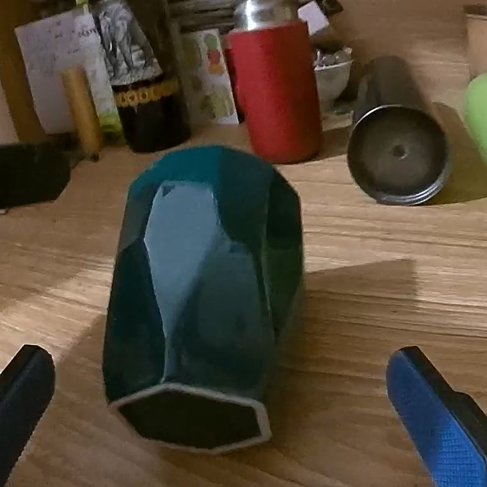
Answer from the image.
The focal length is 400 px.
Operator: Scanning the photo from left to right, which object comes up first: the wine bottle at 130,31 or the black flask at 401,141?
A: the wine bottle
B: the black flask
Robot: A: the wine bottle
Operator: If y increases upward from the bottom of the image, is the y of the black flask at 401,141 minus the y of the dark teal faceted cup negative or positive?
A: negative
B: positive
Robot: B: positive
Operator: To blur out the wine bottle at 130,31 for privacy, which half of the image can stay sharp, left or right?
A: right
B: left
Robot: A: right
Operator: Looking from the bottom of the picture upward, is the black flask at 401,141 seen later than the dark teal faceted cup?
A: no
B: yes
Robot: B: yes
